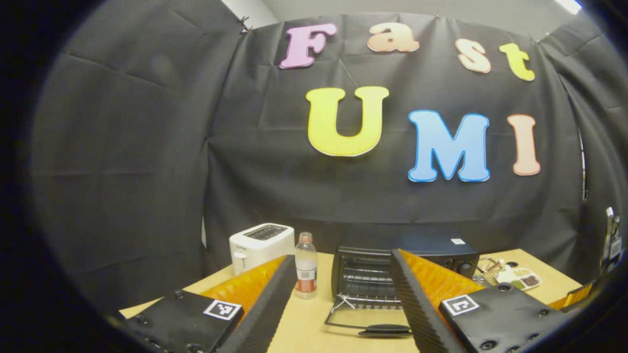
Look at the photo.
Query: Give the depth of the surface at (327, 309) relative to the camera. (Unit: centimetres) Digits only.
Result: 44.9
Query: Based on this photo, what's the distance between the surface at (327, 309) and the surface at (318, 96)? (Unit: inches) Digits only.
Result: 35.4
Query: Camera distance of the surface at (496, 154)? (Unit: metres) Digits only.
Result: 0.618
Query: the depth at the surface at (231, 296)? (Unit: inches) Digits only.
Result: 3.4
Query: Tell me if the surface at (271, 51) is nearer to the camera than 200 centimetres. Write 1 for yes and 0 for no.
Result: 1
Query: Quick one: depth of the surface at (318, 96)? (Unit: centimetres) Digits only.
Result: 85.1
